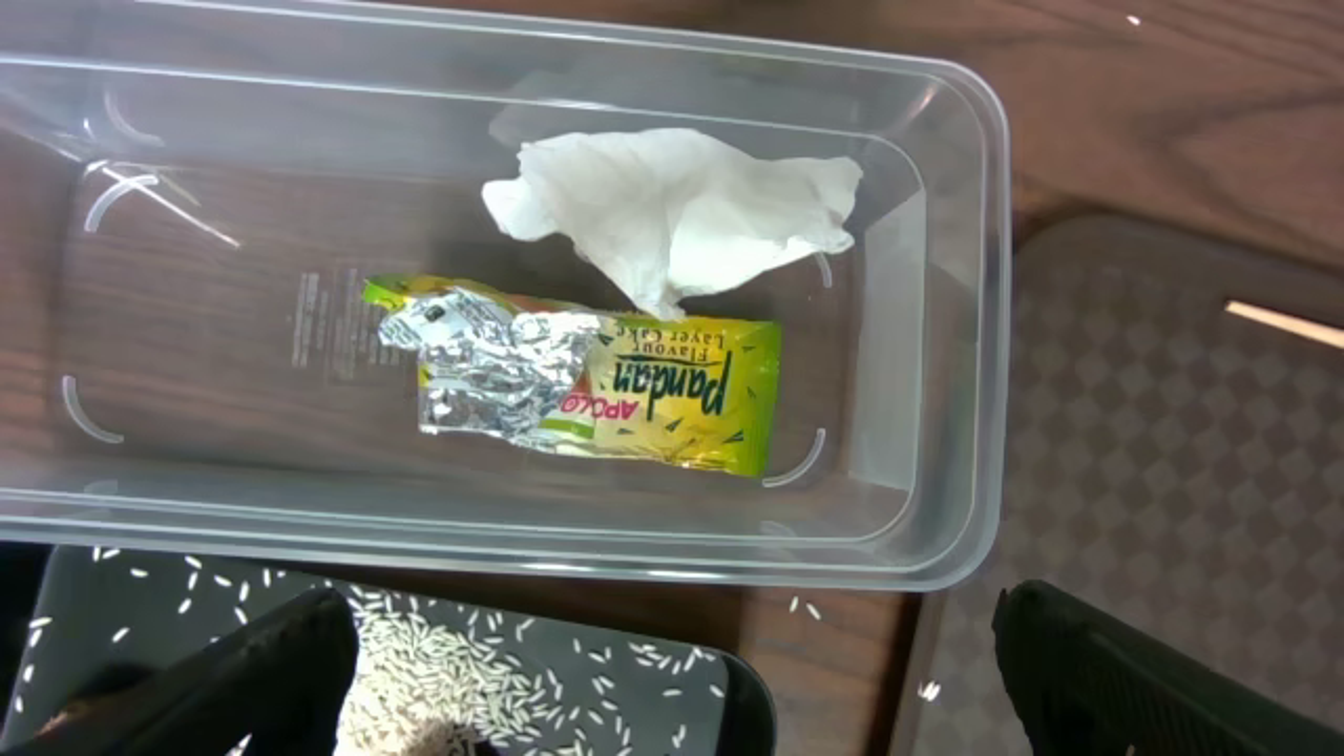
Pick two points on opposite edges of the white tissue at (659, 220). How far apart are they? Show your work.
Physical span ≈ 11.3 cm
Edge pixels: (483, 189), (835, 252)
Apparent span = √((835 − 483)² + (252 − 189)²) = 358 px
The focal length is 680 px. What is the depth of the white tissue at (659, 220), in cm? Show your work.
Distance = focal length × physical span ÷ apparent span = 680 × 11.3 ÷ 358 = 21.5 cm
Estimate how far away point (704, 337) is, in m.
0.243
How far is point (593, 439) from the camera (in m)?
0.241
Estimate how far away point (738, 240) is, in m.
0.208
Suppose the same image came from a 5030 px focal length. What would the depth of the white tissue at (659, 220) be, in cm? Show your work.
Distance = focal length × physical span ÷ apparent span = 5030 × 11.3 ÷ 358 = 158.8 cm
